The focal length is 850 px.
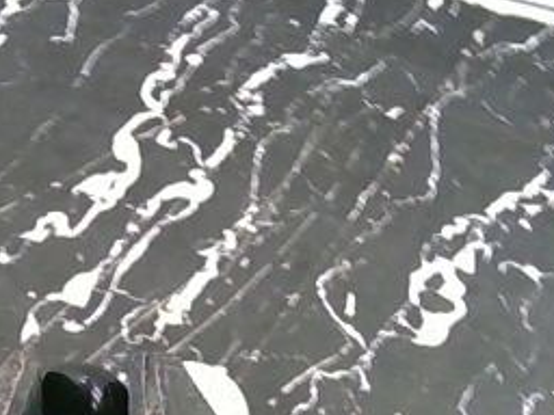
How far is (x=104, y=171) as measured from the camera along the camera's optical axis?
0.43m

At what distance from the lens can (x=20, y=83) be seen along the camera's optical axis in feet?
1.57

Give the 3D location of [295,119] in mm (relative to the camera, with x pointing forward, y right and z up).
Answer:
(446, 8, 44)

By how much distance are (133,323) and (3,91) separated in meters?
0.18

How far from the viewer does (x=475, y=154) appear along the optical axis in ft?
1.40

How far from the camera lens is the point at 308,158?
1.414ft

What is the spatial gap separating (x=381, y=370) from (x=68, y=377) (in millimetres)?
235

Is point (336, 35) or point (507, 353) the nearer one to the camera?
point (507, 353)

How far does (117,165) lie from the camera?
43.5 cm

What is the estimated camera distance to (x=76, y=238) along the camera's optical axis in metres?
0.41

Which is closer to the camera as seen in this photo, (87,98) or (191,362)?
(191,362)

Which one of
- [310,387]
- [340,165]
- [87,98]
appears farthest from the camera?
[87,98]

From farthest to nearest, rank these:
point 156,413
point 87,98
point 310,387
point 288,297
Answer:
point 87,98
point 288,297
point 310,387
point 156,413

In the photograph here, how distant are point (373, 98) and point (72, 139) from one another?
6.20 inches

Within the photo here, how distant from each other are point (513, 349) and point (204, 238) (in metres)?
0.14

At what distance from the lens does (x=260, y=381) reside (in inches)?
14.11

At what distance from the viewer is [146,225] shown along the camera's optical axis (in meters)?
0.41

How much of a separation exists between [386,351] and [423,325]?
0.79 inches

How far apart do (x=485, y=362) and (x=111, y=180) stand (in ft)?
0.65

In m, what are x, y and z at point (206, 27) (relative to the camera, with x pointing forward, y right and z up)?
(0.494, -0.041, 0.102)

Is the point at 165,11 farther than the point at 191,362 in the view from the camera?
Yes

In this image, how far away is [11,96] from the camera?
0.47 meters

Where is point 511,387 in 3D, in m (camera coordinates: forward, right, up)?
(0.353, 0.092, -0.072)
